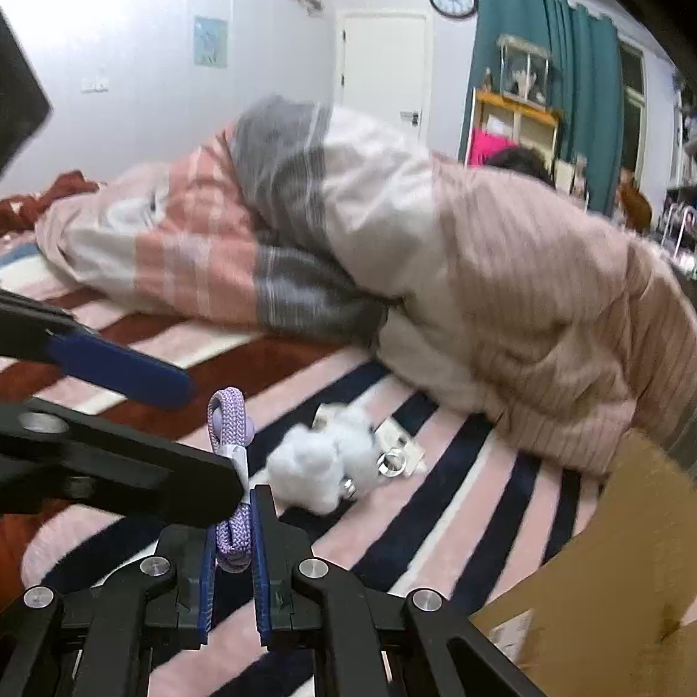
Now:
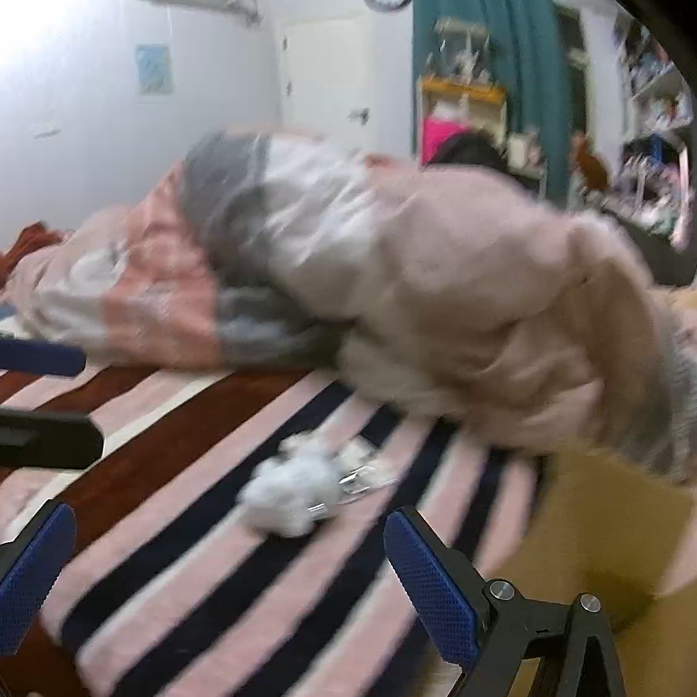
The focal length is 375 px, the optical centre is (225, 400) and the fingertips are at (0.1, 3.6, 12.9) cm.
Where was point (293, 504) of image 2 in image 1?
[326, 475]
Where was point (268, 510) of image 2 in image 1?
[296, 480]
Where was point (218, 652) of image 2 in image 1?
[219, 635]
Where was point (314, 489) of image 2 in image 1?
[348, 463]
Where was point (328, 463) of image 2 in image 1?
[369, 437]
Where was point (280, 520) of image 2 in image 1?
[308, 492]
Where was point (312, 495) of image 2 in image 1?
[345, 470]
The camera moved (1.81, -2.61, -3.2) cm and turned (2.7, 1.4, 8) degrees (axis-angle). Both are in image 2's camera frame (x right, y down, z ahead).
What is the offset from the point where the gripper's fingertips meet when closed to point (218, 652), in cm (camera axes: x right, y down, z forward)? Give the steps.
Same point in image 1: (219, 635)
Lens distortion: too large to triangulate
Depth ≈ 22.5 cm
Right of the camera ≈ -0.5 cm
Down from the camera ≈ 18.2 cm
Offset = (right, down, depth) − fingertips = (-0.5, 18.2, 22.5) − (0.1, 3.6, 12.9) = (-0.6, 14.6, 9.6) cm
Between the fingers? no
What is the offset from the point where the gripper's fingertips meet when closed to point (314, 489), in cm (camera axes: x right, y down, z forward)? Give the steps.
Same point in image 1: (348, 463)
Lens distortion: too large to triangulate
Depth ≈ 27.9 cm
Right of the camera ≈ 6.8 cm
Down from the camera ≈ 6.9 cm
Offset = (right, down, depth) − fingertips = (6.8, 6.9, 27.9) − (0.1, 3.6, 12.9) = (6.7, 3.3, 15.0) cm
Between the fingers? no
